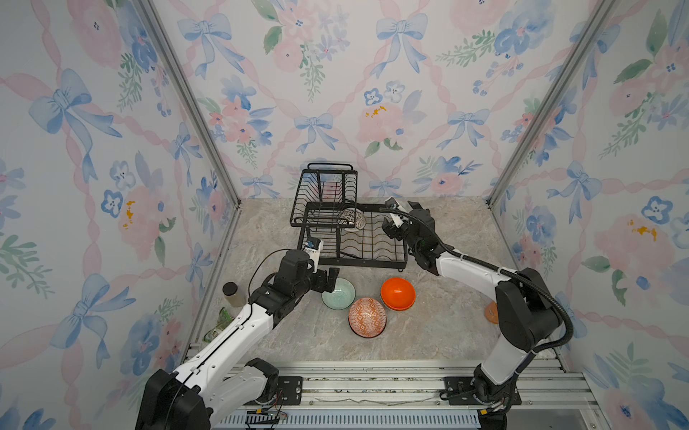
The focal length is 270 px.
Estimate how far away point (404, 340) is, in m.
0.847
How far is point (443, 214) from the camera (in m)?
1.192
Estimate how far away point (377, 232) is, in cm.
111.9
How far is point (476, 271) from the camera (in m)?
0.564
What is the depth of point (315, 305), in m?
0.918
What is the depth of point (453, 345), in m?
0.838
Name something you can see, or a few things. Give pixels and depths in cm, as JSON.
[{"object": "pale green ceramic bowl", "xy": [343, 296], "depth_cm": 92.3}, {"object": "orange plastic bowl", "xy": [398, 294], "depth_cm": 89.5}, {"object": "red patterned ceramic bowl", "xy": [367, 316], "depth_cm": 86.7}]
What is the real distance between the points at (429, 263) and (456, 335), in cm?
33.7
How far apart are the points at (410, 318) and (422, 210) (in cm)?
38.8
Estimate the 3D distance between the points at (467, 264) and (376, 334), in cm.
36.5
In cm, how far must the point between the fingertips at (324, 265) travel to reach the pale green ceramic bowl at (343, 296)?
16.6
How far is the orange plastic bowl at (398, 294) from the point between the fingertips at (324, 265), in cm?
27.2
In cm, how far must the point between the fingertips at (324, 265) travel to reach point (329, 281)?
9.6
